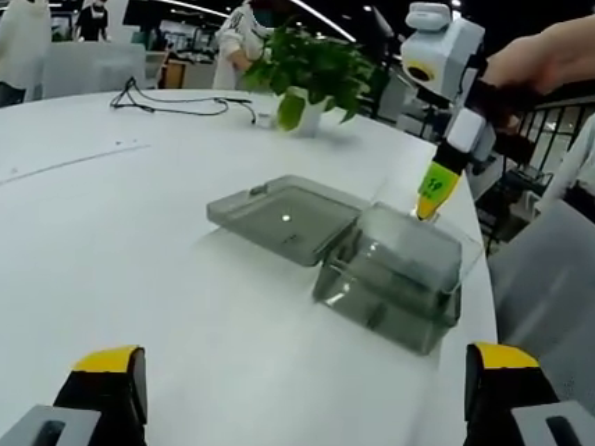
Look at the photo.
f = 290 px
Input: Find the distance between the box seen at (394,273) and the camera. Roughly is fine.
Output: The camera is separated from the box seen at (394,273) by 30 cm.
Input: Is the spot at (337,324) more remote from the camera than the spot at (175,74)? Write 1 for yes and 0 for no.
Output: 0
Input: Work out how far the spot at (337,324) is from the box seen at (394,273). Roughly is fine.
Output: The direct distance between the spot at (337,324) and the box seen at (394,273) works out to 11 cm.
